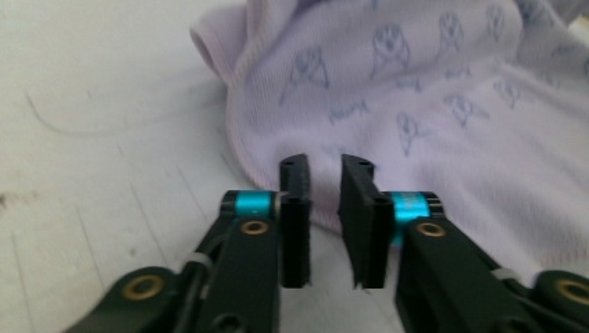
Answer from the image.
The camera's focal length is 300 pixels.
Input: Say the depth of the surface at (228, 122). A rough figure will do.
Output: 122 mm.
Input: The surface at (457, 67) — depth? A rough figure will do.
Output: 205 mm.
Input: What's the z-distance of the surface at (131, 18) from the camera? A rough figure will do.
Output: 184 mm.
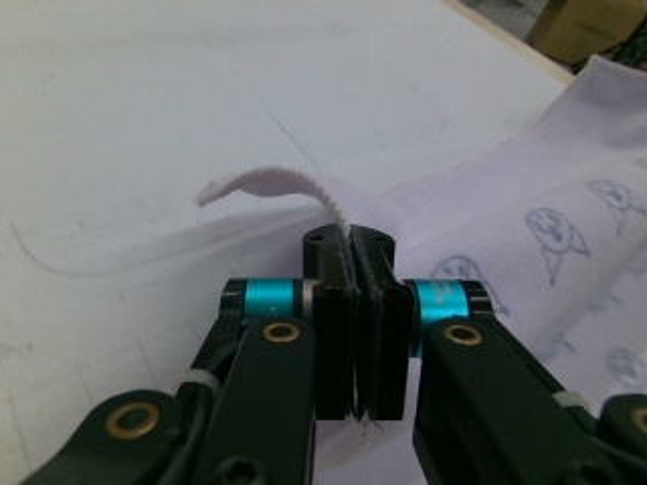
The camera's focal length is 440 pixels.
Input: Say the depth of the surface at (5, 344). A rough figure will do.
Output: 137 mm.
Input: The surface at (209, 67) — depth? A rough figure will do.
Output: 278 mm.
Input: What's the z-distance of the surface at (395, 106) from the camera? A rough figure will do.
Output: 312 mm.
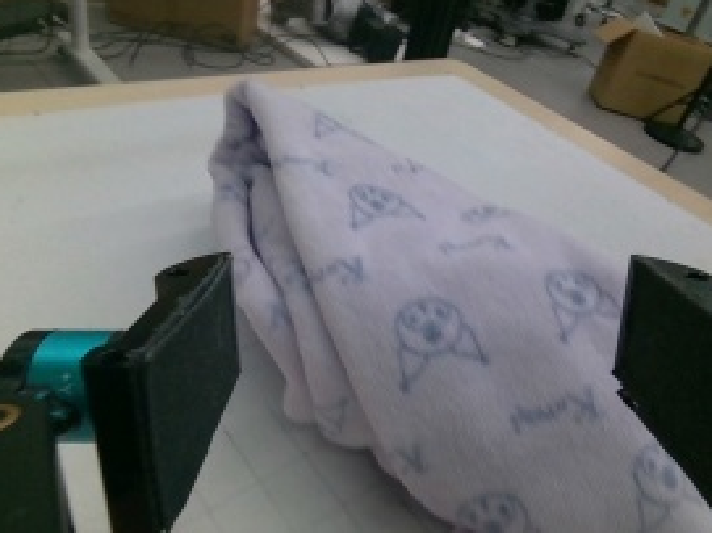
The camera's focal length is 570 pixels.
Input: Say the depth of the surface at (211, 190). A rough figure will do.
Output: 336 mm.
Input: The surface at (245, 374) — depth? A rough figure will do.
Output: 237 mm.
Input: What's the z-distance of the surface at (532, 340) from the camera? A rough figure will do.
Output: 179 mm.
